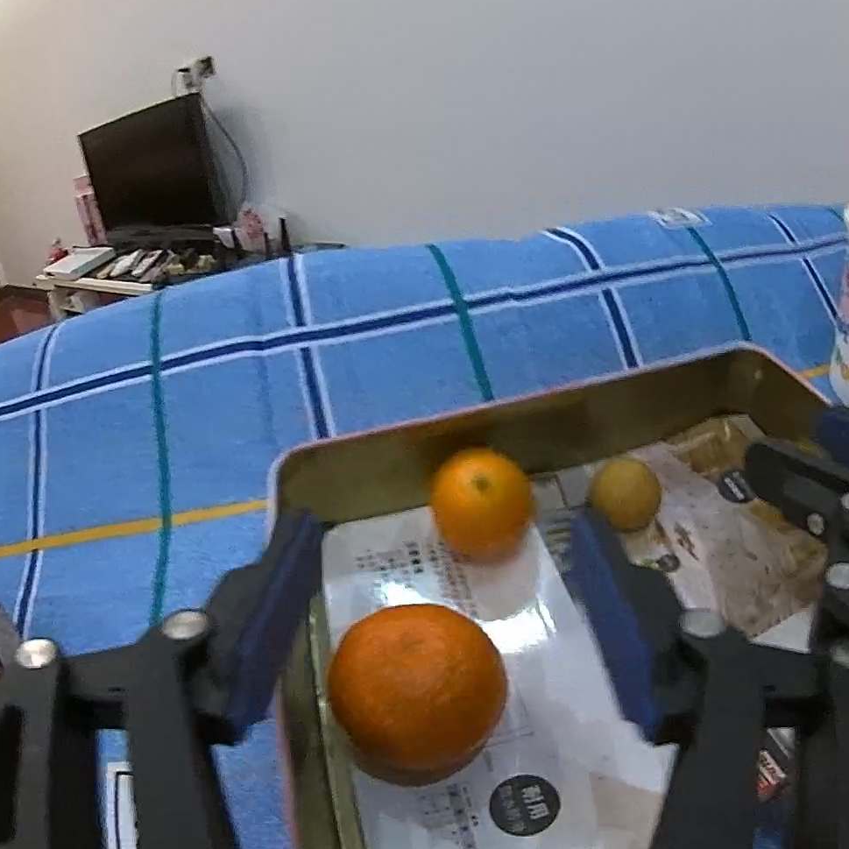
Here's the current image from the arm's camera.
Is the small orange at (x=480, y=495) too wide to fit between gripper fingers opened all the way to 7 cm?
no
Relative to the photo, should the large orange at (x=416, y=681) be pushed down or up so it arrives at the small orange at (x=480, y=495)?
up
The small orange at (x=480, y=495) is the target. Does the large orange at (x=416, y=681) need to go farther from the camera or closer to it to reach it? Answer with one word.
farther
